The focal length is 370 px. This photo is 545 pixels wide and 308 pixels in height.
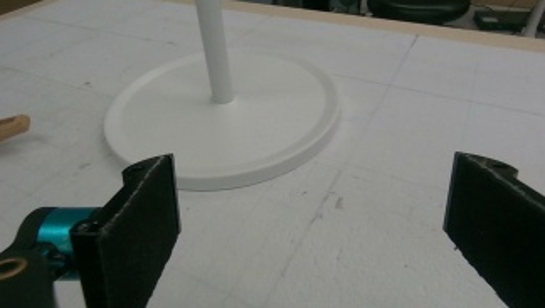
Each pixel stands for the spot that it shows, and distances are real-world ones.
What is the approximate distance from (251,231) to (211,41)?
0.507ft

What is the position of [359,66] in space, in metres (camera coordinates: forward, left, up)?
(0.388, -0.092, 0.093)

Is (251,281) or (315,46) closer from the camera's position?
(251,281)

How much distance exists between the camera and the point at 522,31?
1.73 m

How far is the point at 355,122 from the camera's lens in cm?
31.3

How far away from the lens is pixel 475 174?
0.09m

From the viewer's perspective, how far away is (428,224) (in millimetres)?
226

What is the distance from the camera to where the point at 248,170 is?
0.26 m

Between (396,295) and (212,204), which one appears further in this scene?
(212,204)

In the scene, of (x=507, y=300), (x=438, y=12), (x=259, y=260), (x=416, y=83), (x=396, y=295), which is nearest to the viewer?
(x=507, y=300)

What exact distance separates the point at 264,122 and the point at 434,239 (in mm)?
155

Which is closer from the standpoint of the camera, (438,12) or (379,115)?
(379,115)

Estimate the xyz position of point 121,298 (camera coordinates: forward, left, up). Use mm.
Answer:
(68, 28, -27)

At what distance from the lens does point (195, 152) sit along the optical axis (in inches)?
10.86

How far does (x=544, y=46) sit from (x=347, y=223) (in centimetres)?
34.8

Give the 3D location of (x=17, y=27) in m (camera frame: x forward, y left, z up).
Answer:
(0.549, 0.382, 0.189)

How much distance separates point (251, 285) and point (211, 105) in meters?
0.18

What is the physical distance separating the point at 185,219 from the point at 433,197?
16.5 centimetres

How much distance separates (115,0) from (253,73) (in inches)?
15.46

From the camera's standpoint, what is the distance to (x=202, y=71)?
14.78 inches

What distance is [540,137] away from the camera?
11.15 inches

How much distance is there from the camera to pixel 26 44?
493mm

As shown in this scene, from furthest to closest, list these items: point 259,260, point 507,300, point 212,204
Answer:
point 212,204
point 259,260
point 507,300
